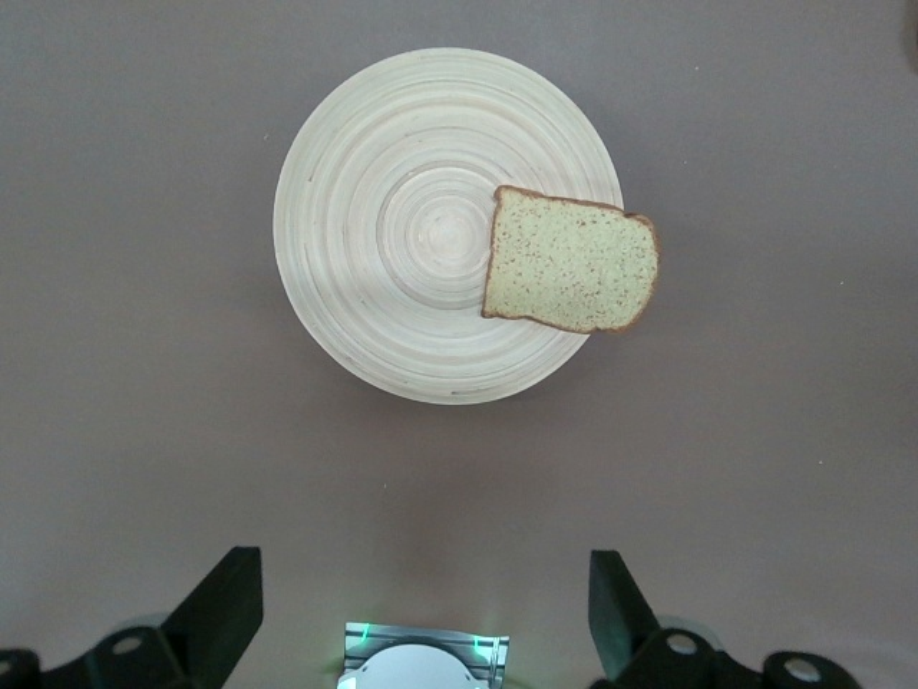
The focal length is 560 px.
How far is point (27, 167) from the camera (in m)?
0.496
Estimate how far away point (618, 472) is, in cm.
59.0
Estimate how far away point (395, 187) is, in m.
0.490
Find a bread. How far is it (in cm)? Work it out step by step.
Position in the image: (571, 266)
Edge pixels: (491, 250), (654, 278)
Size in pixels = √((654 - 491)² + (278 - 250)²) = 165 px
Physical size ≈ 13.9 cm
Distance from the camera = focal length × physical size / size in pixels = 560 × 13.9 / 165 = 47.2 cm
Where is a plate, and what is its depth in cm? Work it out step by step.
Position in the image: (393, 171)
Edge pixels: (396, 393), (487, 53)
Size in pixels = √((487 - 396)² + (393 - 53)²) = 352 px
Physical size ≈ 29.8 cm
Distance from the camera = focal length × physical size / size in pixels = 560 × 29.8 / 352 = 47.4 cm
